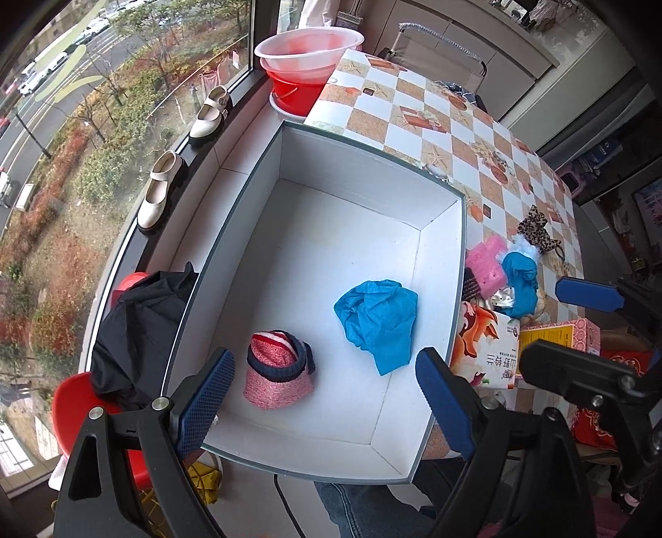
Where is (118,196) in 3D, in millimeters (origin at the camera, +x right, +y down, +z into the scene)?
(-842, -350, 742)

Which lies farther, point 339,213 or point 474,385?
point 339,213

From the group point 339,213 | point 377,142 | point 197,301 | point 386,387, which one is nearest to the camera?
point 197,301

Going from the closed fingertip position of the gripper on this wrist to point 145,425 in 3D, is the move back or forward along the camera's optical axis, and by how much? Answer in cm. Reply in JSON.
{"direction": "back", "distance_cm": 7.6}

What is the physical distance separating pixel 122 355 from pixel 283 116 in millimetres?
1108

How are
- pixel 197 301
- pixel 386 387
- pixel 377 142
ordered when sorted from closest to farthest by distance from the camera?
pixel 197 301 < pixel 386 387 < pixel 377 142

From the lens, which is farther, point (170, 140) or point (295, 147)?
point (170, 140)

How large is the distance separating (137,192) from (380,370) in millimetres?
1097

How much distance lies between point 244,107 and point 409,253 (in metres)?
0.947

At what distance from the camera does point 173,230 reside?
0.693 meters

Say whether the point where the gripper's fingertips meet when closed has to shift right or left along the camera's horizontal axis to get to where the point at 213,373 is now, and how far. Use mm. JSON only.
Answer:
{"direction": "left", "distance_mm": 43}

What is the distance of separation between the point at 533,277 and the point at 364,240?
24.1 cm

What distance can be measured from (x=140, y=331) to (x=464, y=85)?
1.354m

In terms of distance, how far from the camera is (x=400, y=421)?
8.26 inches

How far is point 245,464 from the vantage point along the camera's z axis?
0.445 ft

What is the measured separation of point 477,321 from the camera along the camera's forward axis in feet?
0.778

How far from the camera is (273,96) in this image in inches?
32.94

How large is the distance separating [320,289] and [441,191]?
168mm

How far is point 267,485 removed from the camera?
0.681 metres

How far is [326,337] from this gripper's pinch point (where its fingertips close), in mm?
135

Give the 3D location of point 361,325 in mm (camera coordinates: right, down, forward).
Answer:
(34, 40, 231)

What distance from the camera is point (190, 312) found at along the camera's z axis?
0.155 meters

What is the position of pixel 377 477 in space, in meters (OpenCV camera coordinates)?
(0.042, 0.155, 0.155)

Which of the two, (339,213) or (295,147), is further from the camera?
(339,213)

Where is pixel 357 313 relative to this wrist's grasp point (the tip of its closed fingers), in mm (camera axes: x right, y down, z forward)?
(31, -5, 109)

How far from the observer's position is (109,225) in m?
0.699

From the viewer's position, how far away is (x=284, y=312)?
0.261 m
